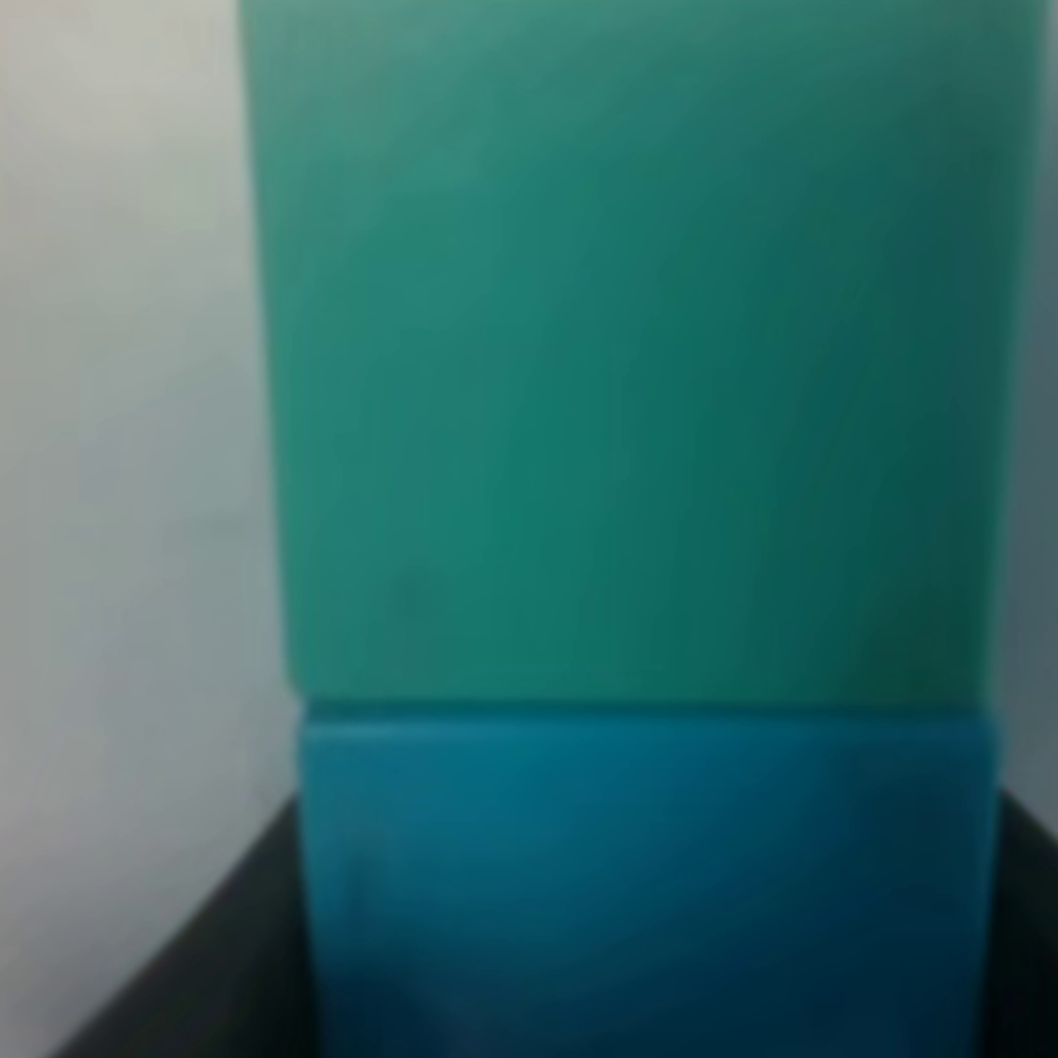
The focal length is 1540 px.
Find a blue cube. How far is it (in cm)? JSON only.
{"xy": [640, 871], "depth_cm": 10.2}
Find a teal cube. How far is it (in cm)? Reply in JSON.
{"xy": [635, 326], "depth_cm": 9.2}
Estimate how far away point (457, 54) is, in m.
0.087
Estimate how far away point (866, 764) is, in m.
0.100
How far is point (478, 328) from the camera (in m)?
0.092
